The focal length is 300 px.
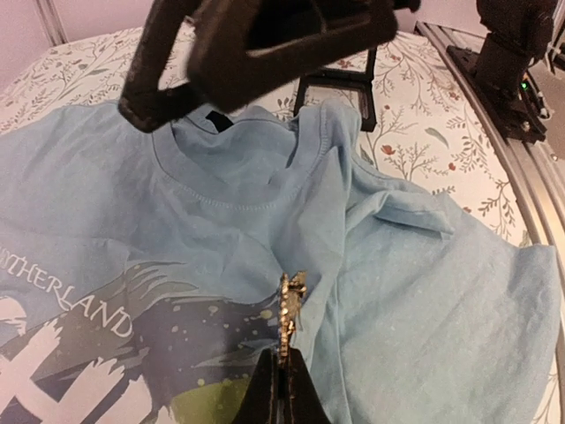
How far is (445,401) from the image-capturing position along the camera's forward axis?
0.391 feet

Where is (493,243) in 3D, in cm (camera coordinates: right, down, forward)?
(15.0, 2.5, 17.4)

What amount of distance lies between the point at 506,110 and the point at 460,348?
26.6 centimetres

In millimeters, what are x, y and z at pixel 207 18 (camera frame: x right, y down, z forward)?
(-15, -40, 53)

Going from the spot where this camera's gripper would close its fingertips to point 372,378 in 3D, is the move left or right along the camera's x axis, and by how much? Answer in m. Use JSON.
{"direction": "right", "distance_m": 0.046}

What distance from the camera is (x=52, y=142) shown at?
235 millimetres

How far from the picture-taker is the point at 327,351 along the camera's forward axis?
13.9 centimetres

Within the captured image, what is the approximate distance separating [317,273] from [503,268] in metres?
0.13

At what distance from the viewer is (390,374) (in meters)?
0.13

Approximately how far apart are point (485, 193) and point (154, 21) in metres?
0.24

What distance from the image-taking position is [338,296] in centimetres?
15.8

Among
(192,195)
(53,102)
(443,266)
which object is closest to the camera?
(443,266)

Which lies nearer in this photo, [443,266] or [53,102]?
[443,266]

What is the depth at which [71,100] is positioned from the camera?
0.29m

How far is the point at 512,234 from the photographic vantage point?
17.9 cm

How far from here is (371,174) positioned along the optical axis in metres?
0.20

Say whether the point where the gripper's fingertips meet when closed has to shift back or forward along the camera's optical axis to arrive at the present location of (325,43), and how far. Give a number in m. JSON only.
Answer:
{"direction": "back", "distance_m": 0.024}

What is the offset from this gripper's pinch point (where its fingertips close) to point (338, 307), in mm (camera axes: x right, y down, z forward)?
(31, 2, 60)

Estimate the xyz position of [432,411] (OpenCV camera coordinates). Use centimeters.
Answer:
(7.9, 10.5, 11.7)

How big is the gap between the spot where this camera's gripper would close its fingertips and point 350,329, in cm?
6.5

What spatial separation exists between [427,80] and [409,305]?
10.45 inches

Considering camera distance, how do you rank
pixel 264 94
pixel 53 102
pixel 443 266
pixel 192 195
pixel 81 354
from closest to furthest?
pixel 264 94 < pixel 81 354 < pixel 443 266 < pixel 192 195 < pixel 53 102

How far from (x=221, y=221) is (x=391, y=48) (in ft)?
1.08

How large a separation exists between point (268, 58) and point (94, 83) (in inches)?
14.16

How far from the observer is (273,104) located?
0.26 metres

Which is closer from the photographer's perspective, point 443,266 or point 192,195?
point 443,266
